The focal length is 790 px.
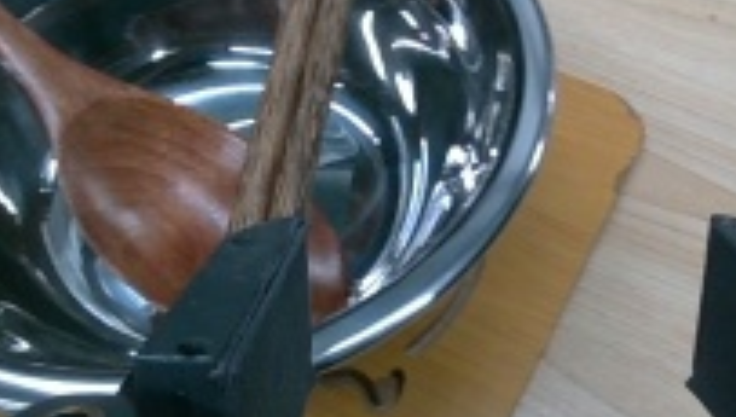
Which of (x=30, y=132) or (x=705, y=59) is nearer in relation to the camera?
(x=30, y=132)

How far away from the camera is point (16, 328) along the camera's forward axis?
135 mm

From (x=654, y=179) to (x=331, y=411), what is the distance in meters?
0.09

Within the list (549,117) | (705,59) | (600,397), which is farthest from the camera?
(705,59)

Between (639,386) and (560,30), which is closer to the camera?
(639,386)

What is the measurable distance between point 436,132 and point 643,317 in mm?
60

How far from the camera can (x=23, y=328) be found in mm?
137

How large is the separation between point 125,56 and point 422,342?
0.10 metres

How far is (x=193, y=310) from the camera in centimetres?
7.9

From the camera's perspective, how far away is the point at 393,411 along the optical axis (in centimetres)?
15.4

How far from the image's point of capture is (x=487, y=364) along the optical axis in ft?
0.52

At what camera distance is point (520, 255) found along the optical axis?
0.17 m

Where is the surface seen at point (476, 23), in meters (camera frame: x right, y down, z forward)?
(0.022, -0.037, 0.157)

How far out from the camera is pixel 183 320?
0.08 meters

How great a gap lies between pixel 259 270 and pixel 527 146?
2.38 inches

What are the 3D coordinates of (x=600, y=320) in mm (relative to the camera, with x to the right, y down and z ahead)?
(50, 24, 165)

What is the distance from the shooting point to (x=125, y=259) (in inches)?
6.08

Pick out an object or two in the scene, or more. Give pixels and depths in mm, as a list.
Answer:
- steel bowl (208, 1): 193 mm
- wooden mat (473, 389): 156 mm
- wooden spoon (135, 179): 157 mm
